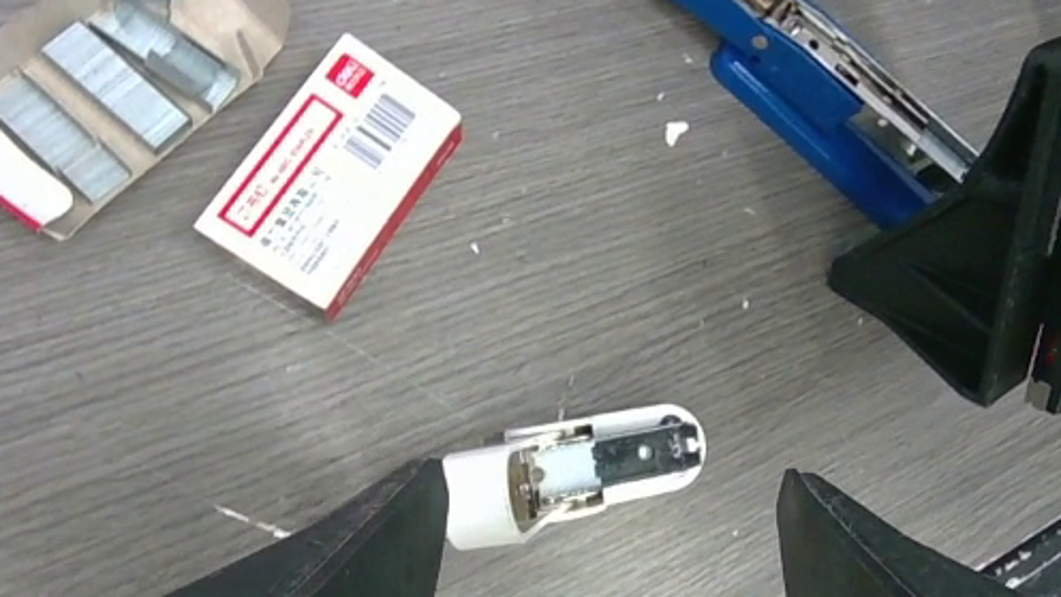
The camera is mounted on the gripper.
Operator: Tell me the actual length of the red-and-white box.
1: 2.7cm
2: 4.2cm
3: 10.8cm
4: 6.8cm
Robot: 4: 6.8cm
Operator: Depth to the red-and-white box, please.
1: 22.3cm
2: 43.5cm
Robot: 1: 22.3cm
